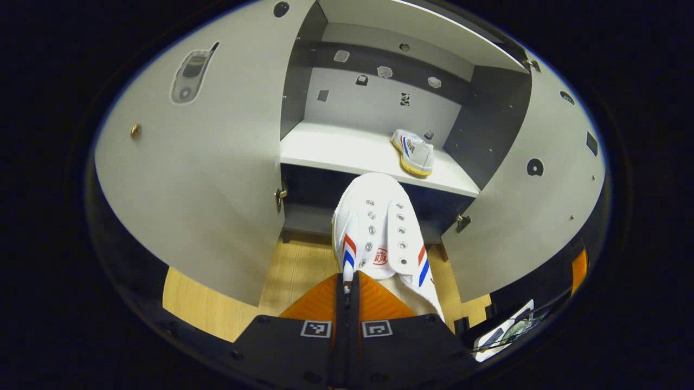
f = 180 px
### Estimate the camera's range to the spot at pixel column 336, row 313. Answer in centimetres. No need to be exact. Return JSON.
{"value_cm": 8}

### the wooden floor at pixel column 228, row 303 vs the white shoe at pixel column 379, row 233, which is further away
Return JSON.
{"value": "wooden floor"}

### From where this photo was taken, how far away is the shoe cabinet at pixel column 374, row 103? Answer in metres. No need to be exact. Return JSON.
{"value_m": 0.47}

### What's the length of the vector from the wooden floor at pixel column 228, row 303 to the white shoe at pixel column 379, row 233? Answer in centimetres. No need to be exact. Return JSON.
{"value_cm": 51}

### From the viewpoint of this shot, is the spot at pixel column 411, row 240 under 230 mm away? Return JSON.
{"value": true}

